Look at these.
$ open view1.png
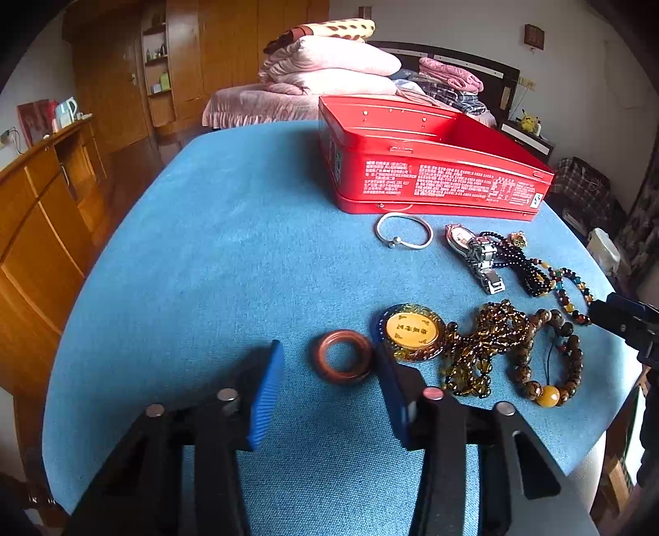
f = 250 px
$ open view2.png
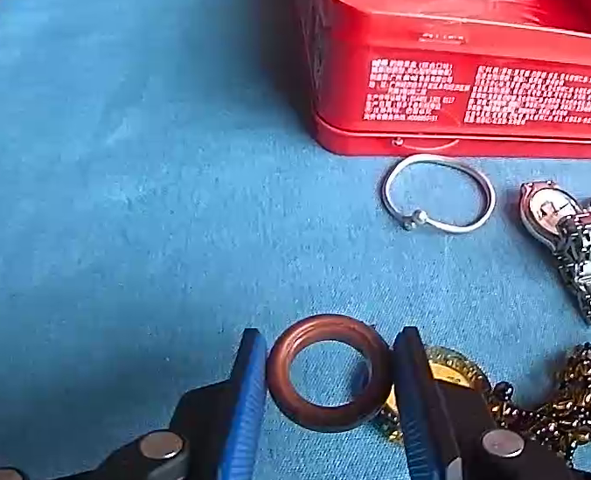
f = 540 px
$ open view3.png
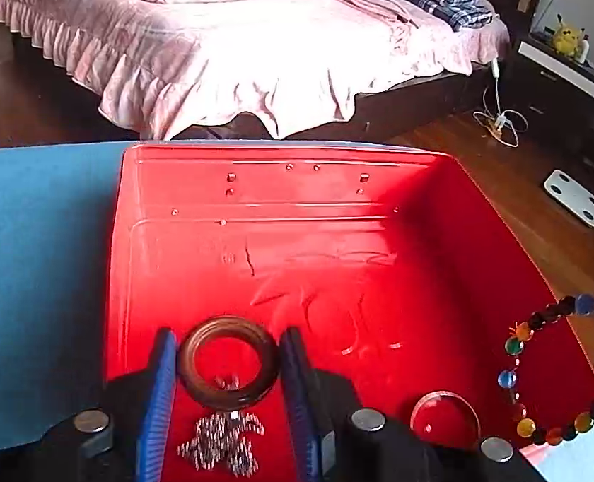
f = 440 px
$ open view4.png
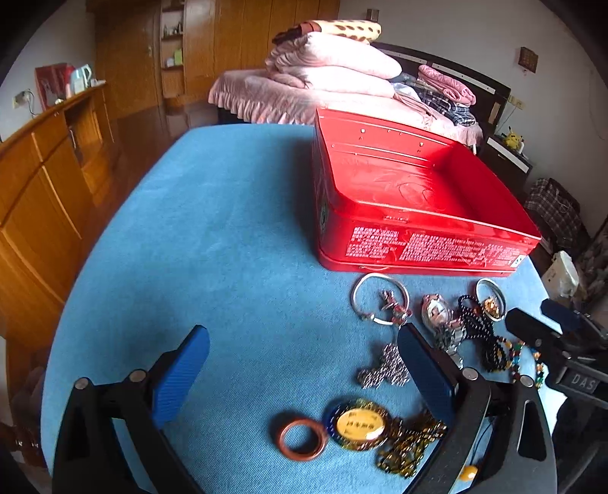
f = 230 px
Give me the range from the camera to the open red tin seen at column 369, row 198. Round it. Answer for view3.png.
34 centimeters
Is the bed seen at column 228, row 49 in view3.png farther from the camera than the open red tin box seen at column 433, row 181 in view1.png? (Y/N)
Y
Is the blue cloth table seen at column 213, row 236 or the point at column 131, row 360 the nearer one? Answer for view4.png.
The point at column 131, row 360
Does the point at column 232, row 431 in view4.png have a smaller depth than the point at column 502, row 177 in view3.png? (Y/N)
Y
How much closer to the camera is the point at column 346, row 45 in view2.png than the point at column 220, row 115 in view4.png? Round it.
162 centimeters
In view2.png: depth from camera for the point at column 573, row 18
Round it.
35 centimeters
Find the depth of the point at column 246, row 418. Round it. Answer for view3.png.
21 centimeters
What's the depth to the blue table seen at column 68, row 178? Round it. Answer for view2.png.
21 centimeters
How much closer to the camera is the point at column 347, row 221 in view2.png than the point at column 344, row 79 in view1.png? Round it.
71 centimeters
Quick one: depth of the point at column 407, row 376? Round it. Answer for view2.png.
10 centimeters
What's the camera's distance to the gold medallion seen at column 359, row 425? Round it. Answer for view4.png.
11 centimeters
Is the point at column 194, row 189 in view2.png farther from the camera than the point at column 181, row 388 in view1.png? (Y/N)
Y
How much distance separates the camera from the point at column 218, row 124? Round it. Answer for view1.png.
155 centimeters
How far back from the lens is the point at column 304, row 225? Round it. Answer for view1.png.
19 centimeters
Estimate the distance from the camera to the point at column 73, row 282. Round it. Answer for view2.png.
18 centimeters
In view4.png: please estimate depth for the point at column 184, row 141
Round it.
33 centimeters
